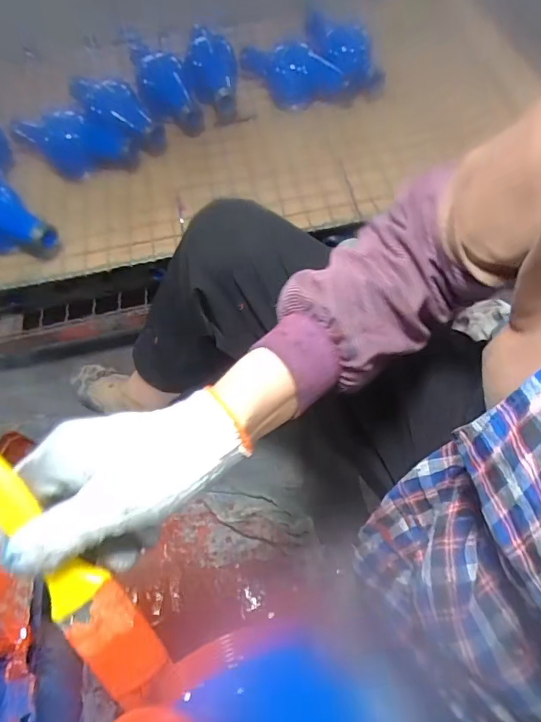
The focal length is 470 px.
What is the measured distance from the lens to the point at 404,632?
42.0 centimetres

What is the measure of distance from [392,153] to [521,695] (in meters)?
0.73

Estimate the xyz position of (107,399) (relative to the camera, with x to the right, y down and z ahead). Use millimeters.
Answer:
(-259, 62, 743)

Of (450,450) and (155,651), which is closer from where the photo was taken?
(155,651)

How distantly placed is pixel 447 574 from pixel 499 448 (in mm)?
136

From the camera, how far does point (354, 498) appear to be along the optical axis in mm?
739

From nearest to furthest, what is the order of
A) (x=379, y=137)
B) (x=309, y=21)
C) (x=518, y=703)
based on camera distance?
(x=518, y=703) < (x=309, y=21) < (x=379, y=137)

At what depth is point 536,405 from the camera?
0.751ft

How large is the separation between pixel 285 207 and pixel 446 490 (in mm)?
498

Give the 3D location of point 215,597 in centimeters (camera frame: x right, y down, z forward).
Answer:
(-7.8, 33.9, 67.1)

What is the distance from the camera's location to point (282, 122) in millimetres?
805

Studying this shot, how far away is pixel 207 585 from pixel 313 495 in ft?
0.67

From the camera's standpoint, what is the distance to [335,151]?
2.340 ft

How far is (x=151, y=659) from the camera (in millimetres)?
251

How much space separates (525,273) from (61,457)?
0.28 m

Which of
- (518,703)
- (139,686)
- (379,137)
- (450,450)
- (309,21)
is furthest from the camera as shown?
(379,137)

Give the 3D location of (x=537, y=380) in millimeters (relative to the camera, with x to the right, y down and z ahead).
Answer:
(131, 10, 230)

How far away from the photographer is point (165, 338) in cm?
56.3

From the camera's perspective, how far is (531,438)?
0.23 m

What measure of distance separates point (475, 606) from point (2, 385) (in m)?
0.84

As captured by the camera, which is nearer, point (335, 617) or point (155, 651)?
point (155, 651)

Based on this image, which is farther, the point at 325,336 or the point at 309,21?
the point at 309,21

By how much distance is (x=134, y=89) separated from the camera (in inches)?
34.18
